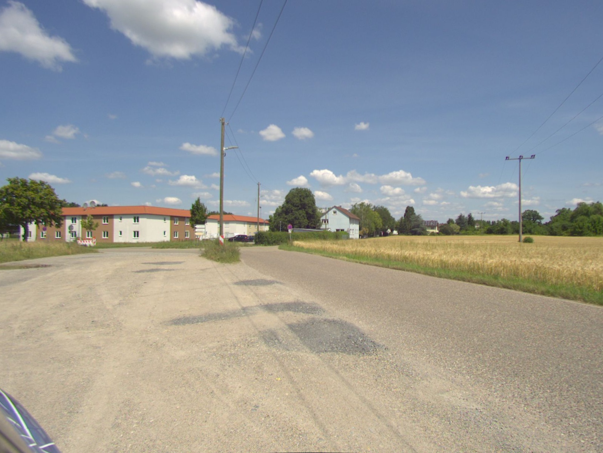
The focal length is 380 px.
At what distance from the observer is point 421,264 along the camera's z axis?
49.1ft

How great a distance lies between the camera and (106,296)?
9463 mm

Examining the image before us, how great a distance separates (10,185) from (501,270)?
214ft

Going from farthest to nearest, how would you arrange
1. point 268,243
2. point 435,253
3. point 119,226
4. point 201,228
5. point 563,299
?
point 119,226 → point 268,243 → point 201,228 → point 435,253 → point 563,299

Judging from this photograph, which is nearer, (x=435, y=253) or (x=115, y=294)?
(x=115, y=294)

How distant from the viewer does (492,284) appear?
9.26m

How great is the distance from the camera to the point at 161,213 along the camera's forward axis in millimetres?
79415

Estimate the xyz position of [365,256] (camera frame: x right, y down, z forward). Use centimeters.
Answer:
(341, 152, 1983)

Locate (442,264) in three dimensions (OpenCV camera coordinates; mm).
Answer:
(5305, 1366, 13938)

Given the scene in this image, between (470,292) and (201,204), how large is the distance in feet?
153

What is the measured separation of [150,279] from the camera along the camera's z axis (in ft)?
42.4

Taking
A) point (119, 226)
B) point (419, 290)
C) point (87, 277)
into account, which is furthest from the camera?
point (119, 226)

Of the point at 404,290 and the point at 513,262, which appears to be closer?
the point at 404,290

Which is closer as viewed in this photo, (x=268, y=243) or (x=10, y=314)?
(x=10, y=314)

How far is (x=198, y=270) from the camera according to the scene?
16192 millimetres

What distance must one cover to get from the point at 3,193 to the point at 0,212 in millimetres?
3797

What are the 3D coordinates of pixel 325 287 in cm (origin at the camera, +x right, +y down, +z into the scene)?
(64, 154, 981)

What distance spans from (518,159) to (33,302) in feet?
198

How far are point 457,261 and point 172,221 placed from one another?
75010 millimetres

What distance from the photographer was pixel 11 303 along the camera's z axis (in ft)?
28.9

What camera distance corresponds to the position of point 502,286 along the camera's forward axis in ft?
29.1

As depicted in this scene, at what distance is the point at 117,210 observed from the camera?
7818 centimetres

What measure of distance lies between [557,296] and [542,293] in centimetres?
41
